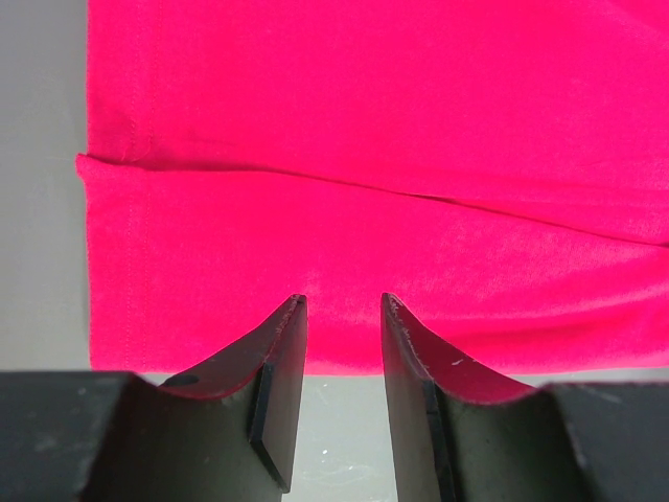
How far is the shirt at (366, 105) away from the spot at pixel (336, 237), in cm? Approx. 5.8 centimetres
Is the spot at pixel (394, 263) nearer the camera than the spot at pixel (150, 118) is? Nope
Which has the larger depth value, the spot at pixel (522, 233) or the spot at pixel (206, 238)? The spot at pixel (522, 233)
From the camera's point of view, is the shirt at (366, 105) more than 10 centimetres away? Yep
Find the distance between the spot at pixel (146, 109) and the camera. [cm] Approx. 15.4 centimetres
